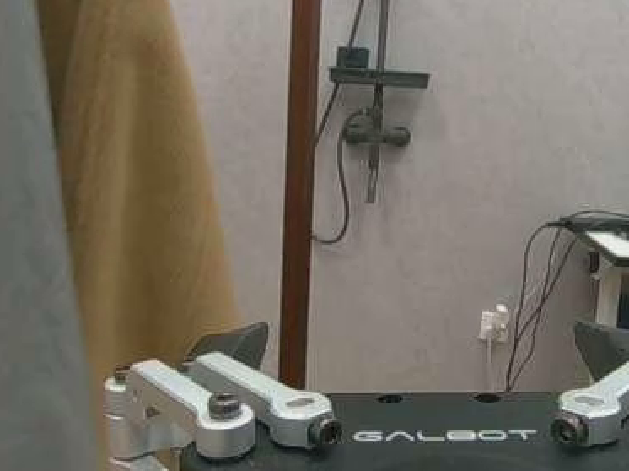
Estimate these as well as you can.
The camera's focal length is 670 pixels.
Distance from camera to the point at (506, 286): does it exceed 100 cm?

Yes.

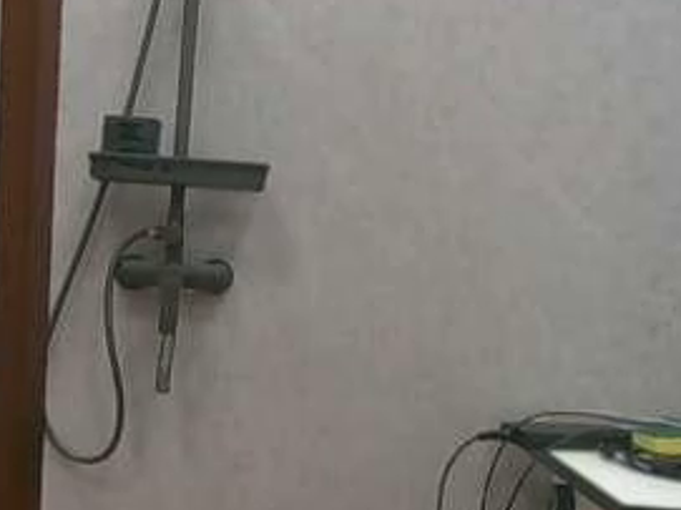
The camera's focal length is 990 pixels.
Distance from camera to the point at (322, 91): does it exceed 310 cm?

No.

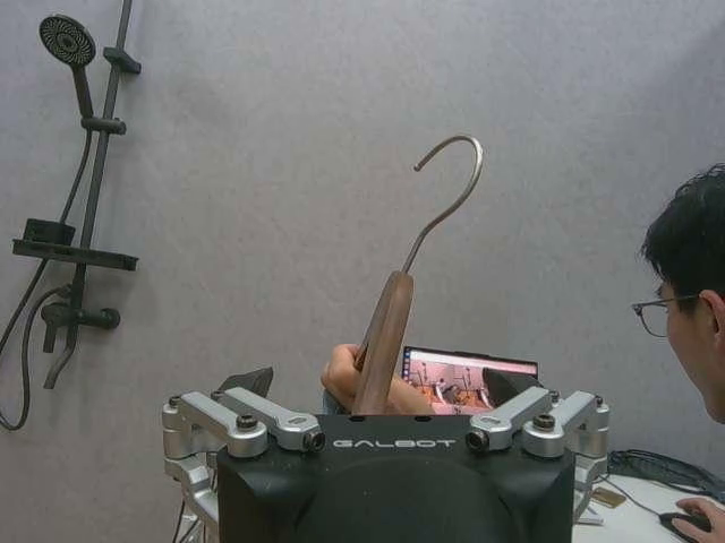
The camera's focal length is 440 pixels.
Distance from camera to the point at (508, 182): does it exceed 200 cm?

No.

